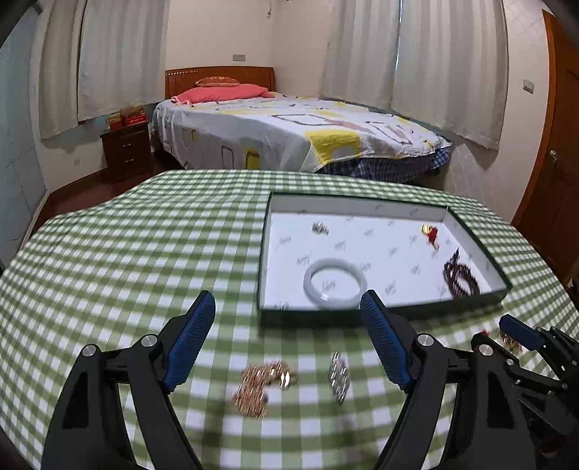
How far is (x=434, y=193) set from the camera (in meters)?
0.530

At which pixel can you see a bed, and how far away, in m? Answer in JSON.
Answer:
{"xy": [288, 136], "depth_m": 0.570}

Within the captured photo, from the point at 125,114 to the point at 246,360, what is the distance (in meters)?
2.235

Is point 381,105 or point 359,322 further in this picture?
point 381,105

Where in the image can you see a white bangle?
[335,283]

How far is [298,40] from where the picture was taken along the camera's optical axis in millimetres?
1906

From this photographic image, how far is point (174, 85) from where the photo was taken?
68.00 inches

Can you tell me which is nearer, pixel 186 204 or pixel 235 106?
pixel 186 204

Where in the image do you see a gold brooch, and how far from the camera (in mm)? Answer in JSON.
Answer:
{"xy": [260, 382], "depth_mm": 154}

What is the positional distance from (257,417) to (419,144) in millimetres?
1320

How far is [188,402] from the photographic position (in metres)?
0.130

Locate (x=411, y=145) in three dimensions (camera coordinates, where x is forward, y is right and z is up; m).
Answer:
(0.950, 0.595, 0.435)

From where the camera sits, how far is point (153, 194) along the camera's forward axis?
42.3 cm

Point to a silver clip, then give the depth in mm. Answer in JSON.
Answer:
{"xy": [339, 375], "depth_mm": 161}

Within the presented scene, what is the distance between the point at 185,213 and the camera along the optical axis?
345 mm

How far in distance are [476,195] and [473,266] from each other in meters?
1.551

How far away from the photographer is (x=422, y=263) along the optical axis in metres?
0.277

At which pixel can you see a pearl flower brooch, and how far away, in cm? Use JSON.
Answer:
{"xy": [320, 228], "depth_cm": 32.5}

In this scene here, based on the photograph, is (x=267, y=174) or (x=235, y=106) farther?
(x=235, y=106)

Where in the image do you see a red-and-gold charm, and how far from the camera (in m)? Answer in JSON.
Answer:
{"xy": [430, 233], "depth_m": 0.322}

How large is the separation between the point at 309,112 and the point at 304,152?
1.751 feet

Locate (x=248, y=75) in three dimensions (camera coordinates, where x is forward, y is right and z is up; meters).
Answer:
(2.202, -0.483, 1.871)

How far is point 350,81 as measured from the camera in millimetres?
1650
